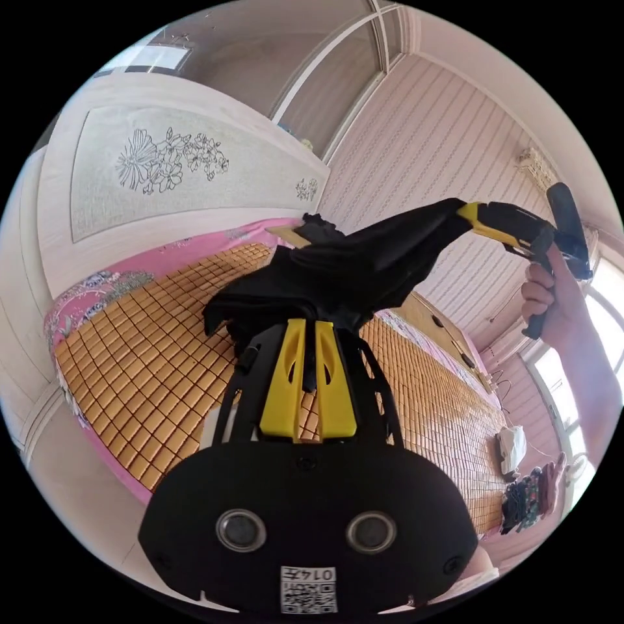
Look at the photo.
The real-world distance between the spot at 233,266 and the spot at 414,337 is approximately 35.9 in.
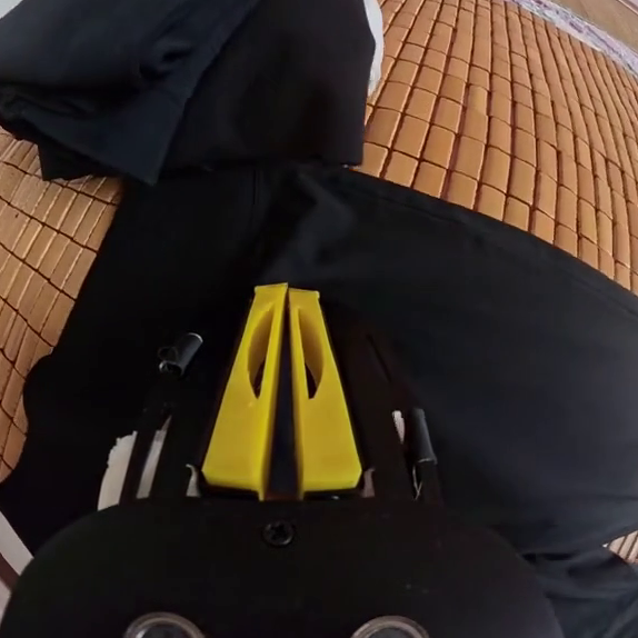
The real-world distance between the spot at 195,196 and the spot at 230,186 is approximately 1.1 in.
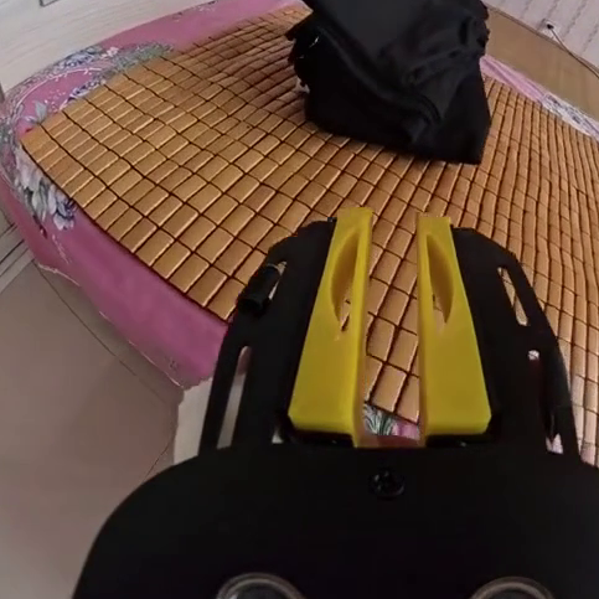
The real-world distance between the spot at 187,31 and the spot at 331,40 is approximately 16.1 in.
